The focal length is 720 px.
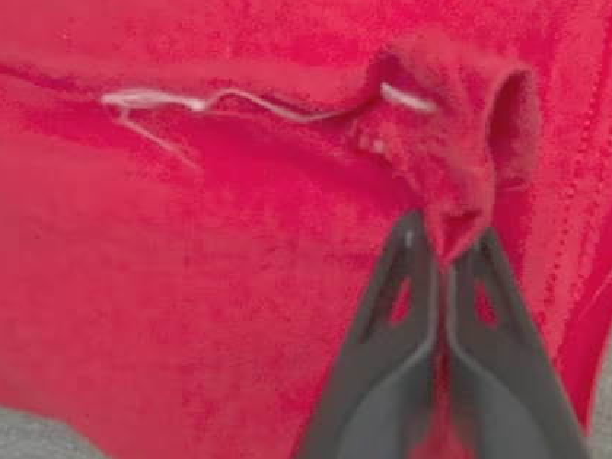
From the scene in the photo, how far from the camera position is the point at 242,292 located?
0.506 ft

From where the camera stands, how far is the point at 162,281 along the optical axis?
0.529ft

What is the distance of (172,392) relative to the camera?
15.4 cm

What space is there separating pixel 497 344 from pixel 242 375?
3.14 inches

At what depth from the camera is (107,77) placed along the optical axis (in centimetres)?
18.2

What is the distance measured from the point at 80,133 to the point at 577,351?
126 millimetres

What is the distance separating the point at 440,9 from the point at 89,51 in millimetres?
92

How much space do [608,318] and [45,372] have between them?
0.386 feet

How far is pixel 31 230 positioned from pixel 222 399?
6.2 cm

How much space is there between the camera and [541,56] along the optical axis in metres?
0.14

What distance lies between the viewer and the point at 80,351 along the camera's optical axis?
0.538 feet

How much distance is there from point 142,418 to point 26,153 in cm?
7.0

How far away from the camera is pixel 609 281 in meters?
0.13

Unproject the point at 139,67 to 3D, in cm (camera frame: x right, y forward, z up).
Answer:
(-4.1, 18.1, 4.0)

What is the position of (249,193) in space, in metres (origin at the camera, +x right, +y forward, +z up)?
(-0.012, 0.159, 0.008)

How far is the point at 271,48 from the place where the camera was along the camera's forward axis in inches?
6.89

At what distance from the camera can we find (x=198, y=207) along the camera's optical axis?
162 mm

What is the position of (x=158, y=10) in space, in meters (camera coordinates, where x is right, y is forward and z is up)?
(-0.039, 0.193, 0.058)
